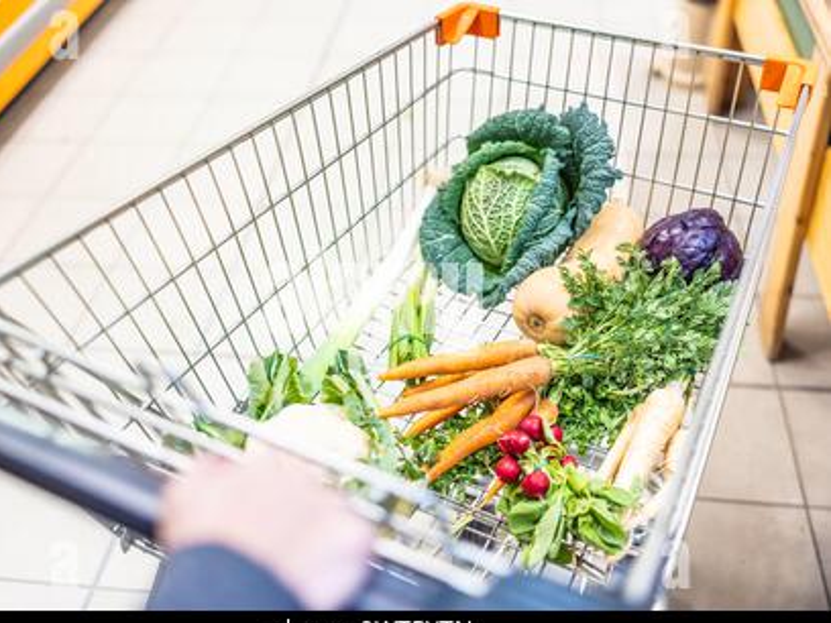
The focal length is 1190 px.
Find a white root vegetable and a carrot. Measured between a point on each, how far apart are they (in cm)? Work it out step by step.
White root vegetable: pixel (650, 436), depth ≈ 135.6 cm
Carrot: pixel (477, 387), depth ≈ 145.1 cm
Offset in the image plane ≈ 19.5 cm
Depth offset = 145.1 - 135.6 = 9.5 cm
Total distance = √(offset in the image plane² + depth offset²) = √(19.5² + 9.5²) = 21.7 cm
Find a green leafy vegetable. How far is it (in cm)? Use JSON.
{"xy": [516, 200], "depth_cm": 154.4}
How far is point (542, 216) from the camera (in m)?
1.519
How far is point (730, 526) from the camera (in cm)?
173.2
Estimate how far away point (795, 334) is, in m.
1.993
